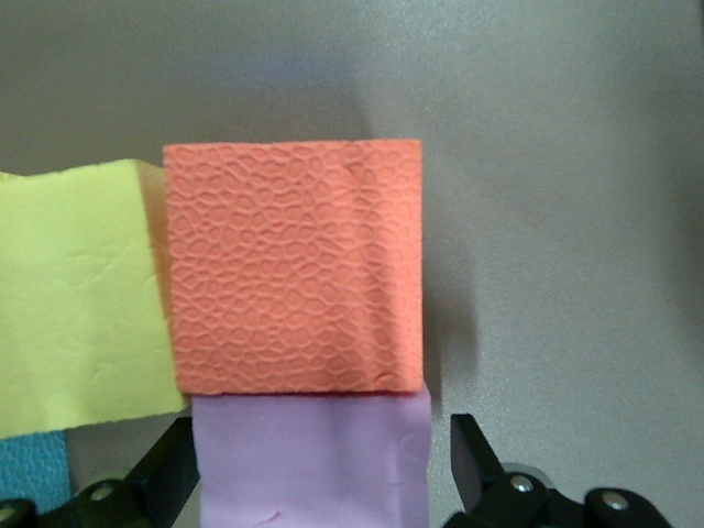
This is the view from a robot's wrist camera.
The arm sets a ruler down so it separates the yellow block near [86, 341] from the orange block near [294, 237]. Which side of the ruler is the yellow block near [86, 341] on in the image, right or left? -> Left
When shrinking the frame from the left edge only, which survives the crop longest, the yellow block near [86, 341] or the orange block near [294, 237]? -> The orange block
